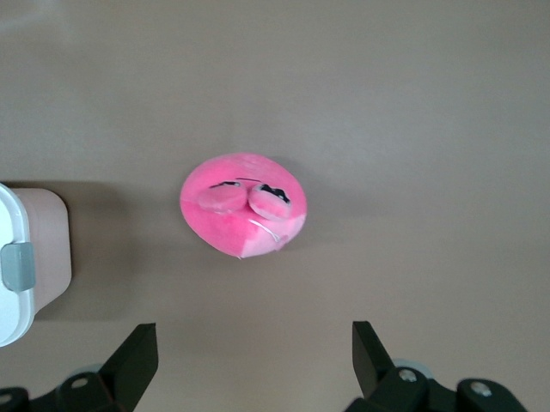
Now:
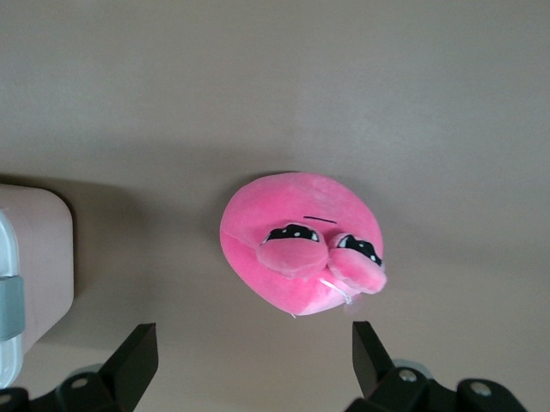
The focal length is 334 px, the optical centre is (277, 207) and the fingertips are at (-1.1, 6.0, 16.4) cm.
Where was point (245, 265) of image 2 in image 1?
[197, 220]
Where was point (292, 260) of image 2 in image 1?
[219, 197]
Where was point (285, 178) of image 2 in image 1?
[225, 156]
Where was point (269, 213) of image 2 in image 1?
[210, 178]
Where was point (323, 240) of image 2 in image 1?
[244, 187]
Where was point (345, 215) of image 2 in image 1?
[269, 177]
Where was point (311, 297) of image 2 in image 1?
[245, 235]
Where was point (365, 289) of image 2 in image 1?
[274, 216]
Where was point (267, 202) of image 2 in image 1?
[209, 172]
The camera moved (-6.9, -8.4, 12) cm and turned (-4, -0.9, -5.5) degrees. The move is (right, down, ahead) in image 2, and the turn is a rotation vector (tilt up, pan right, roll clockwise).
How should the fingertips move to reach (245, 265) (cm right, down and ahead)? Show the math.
In image 1: (197, 220)
Lens distortion: small
Corrected for the turn = (197, 220) rotated by (4, 0.9, 5.5) degrees = (203, 189)
Parallax in y = 189 - 265 = -76 px
Pixels from centre = 189 - 207 = -18 px
Depth = (focal length * move down - pixels from centre * move ahead) / parallax = (334 * (-8.4) - (-18) * 12) / (-76) = (-2805.6 - (-216)) / (-76) = -2589.6 / (-76) = 34.1 cm
Right of the camera = (x - centre x) * depth / focal length = (245 - 277) * 34.1 / 334 = -3.3 cm
Down from the camera = (y - centre y) * depth / focal length = (265 - 207) * 34.1 / 334 = 5.9 cm
Offset = (right, down, depth) - fingertips = (-3.3, 5.9, 34.1) - (-1.1, 6.0, 16.4) = (-2.2, -0.1, 17.7) cm
Between the fingers? no
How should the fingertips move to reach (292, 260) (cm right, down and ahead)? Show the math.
In image 1: (219, 197)
Lens distortion: small
Corrected for the turn = (219, 197) rotated by (4, 0.9, 5.5) degrees = (226, 168)
Parallax in y = 168 - 260 = -92 px
Pixels from centre = 168 - 207 = -39 px
Depth = (focal length * move down - pixels from centre * move ahead) / parallax = (334 * (-8.4) - (-39) * 12) / (-92) = (-2805.6 - (-468)) / (-92) = -2337.6 / (-92) = 25.4 cm
Right of the camera = (x - centre x) * depth / focal length = (292 - 277) * 25.4 / 334 = 1.1 cm
Down from the camera = (y - centre y) * depth / focal length = (260 - 207) * 25.4 / 334 = 4.0 cm
Offset = (right, down, depth) - fingertips = (1.1, 4.0, 25.4) - (-1.1, 6.0, 16.4) = (2.2, -2.0, 9.0) cm
Between the fingers? no
